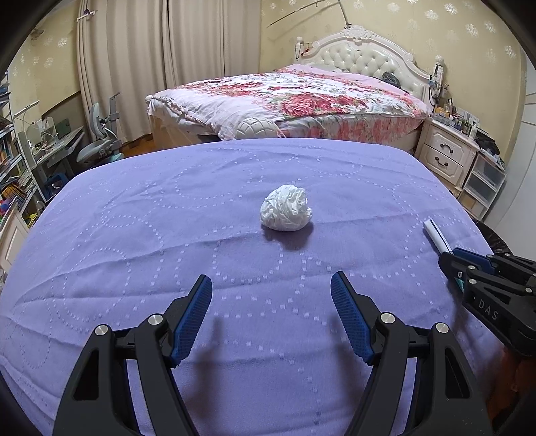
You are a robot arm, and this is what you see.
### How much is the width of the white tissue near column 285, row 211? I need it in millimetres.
41 millimeters.

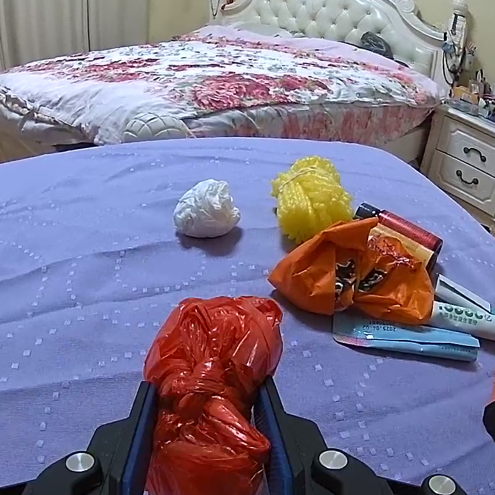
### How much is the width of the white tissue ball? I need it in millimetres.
42 millimeters.

